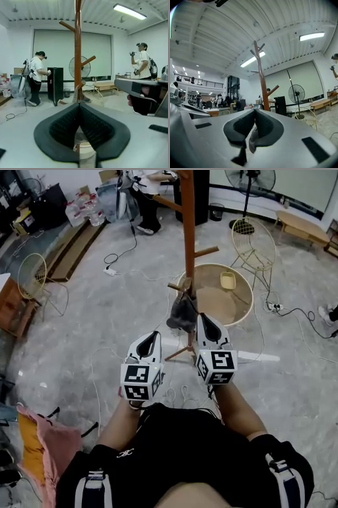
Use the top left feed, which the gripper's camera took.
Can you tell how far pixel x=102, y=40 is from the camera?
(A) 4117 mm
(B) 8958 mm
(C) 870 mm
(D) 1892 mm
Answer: A
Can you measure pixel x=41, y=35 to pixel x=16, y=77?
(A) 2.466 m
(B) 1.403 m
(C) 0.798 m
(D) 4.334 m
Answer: A
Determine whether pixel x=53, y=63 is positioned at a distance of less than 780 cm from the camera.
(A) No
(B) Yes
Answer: B
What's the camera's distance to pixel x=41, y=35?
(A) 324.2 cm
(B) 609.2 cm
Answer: A
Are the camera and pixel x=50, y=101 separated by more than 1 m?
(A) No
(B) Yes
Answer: B
